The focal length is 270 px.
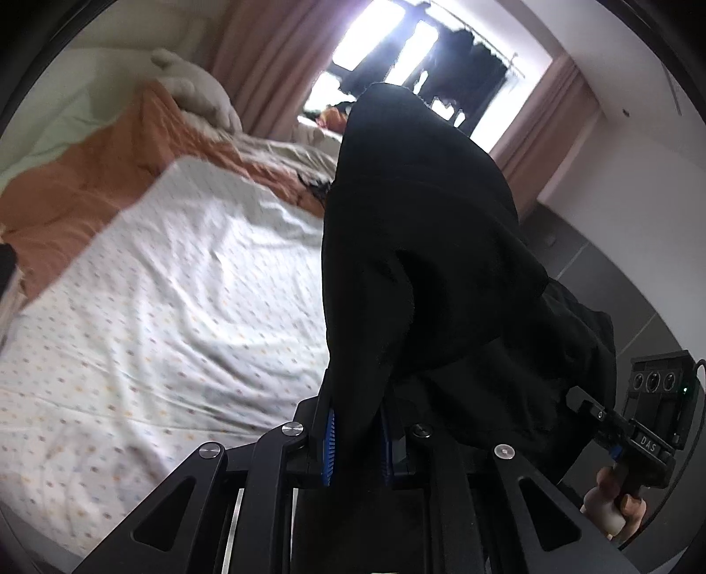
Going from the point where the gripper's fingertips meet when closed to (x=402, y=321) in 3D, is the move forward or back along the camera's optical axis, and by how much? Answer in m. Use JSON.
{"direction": "back", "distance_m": 0.040}

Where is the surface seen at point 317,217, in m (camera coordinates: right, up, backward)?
(-0.118, 0.276, -0.822)

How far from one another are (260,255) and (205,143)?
0.480 metres

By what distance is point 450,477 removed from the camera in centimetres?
5.3

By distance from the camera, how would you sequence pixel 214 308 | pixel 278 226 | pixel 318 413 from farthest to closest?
pixel 278 226 → pixel 214 308 → pixel 318 413

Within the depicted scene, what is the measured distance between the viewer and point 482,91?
4.613 ft

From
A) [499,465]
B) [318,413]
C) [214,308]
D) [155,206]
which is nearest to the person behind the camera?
[499,465]

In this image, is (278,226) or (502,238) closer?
(502,238)

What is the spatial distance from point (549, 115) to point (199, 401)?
2.277 m

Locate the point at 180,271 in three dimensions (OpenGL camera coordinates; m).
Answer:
(-0.329, 0.065, -0.435)

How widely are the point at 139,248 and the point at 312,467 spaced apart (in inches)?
21.89

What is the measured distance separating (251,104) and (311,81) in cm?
35.2

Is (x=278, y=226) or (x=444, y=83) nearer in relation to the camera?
(x=278, y=226)

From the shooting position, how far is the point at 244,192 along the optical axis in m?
0.685

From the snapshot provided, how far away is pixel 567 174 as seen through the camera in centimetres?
146.9

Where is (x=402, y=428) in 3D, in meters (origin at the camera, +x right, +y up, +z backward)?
(0.015, -0.038, -0.077)

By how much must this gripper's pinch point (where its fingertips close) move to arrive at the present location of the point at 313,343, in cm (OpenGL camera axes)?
(-7.6, -3.6, -37.4)

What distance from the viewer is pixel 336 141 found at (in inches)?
56.88

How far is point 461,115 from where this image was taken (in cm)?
162.1

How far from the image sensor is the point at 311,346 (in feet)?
1.627

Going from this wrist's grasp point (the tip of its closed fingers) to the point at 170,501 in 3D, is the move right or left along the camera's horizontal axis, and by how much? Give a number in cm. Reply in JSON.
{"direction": "left", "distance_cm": 4.4}

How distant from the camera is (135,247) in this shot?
398 mm

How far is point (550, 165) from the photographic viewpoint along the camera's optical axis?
4.739 feet

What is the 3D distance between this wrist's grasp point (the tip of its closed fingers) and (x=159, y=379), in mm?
293

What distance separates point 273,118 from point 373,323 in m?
1.603

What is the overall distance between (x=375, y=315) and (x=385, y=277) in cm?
1.3

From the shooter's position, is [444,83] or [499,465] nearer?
[499,465]
